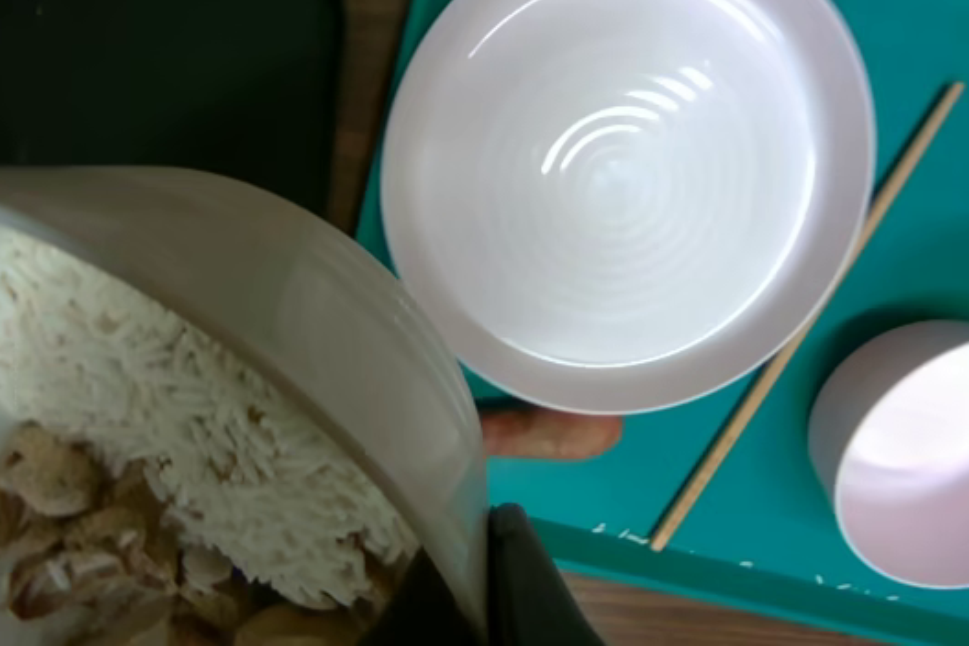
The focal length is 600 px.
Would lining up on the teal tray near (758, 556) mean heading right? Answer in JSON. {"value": true}
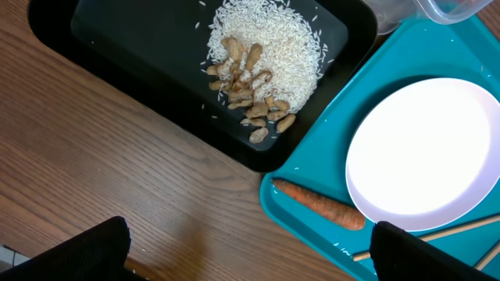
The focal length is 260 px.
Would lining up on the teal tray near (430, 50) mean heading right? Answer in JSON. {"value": true}
